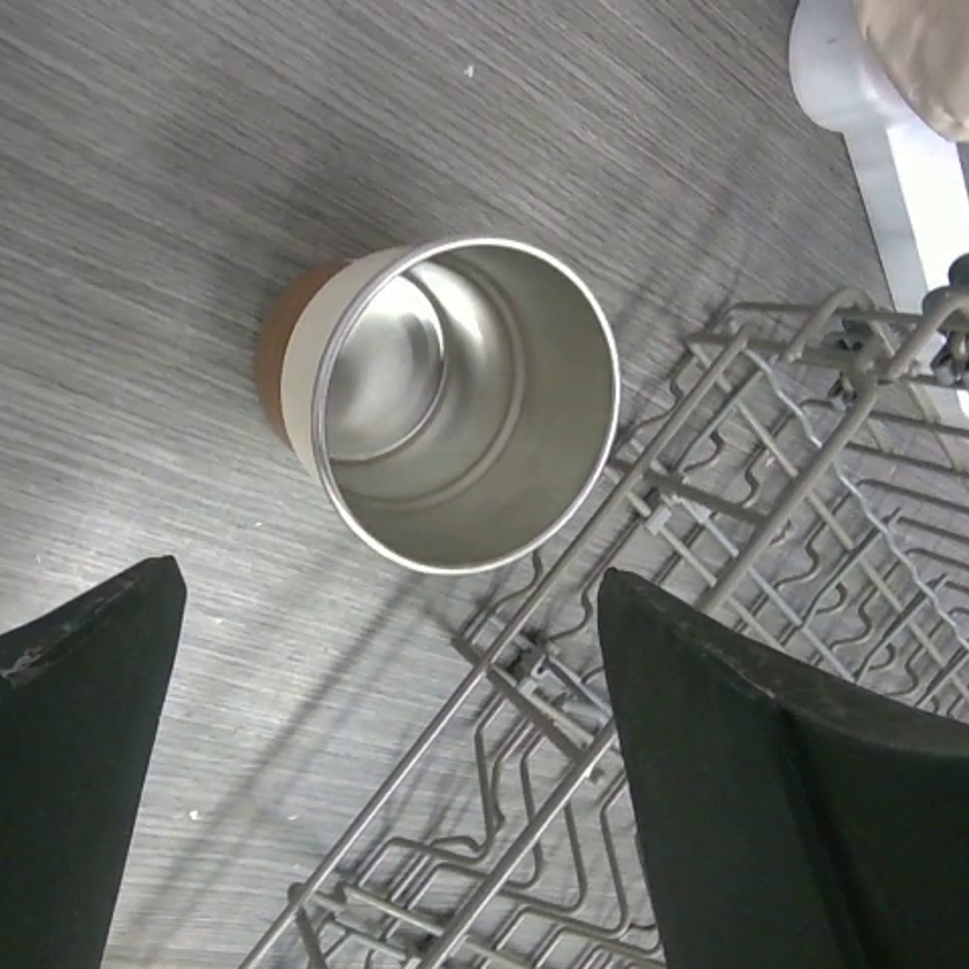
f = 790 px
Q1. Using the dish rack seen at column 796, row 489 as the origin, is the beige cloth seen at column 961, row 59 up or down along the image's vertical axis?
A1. up

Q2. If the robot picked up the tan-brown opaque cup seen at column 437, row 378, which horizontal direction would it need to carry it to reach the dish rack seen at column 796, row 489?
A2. right

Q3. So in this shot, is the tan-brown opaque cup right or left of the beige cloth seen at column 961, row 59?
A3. left

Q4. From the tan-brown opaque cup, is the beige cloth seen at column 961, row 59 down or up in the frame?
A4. up

